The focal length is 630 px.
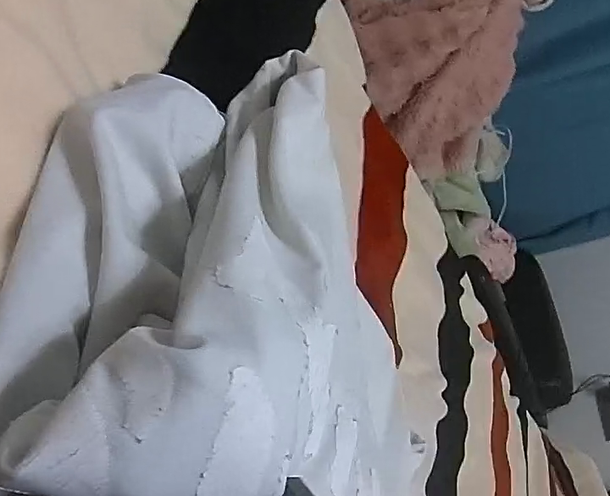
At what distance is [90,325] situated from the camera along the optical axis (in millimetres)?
156

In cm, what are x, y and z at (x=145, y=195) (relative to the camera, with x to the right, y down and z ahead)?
(-4.5, -1.6, 17.9)

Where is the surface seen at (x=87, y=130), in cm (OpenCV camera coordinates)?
(-6.4, -3.7, 18.1)

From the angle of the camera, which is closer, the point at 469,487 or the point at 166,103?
the point at 166,103

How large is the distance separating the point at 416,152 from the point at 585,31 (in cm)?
87.6

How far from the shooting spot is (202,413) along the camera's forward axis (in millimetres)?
125

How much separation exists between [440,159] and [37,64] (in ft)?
3.719

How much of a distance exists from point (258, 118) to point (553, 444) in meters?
1.256

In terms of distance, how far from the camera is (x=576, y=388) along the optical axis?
71.49 inches

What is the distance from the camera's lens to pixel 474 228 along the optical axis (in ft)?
4.825

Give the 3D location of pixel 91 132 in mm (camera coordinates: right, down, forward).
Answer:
(-62, -36, 179)

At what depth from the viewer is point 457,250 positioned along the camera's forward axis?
1414 mm

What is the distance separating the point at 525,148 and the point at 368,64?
1072 mm

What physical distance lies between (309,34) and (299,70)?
24.8 cm

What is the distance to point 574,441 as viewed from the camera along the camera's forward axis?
170.0 cm

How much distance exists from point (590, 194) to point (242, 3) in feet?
6.391

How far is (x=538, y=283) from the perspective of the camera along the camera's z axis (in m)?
2.032

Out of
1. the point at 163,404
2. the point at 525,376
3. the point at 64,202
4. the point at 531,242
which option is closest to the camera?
the point at 163,404

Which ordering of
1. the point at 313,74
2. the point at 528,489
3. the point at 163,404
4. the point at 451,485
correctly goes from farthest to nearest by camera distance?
the point at 528,489
the point at 451,485
the point at 313,74
the point at 163,404

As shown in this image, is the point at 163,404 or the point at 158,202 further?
the point at 158,202

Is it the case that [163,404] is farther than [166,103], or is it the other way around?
[166,103]

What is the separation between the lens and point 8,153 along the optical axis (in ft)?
0.572

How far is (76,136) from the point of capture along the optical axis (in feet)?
0.599
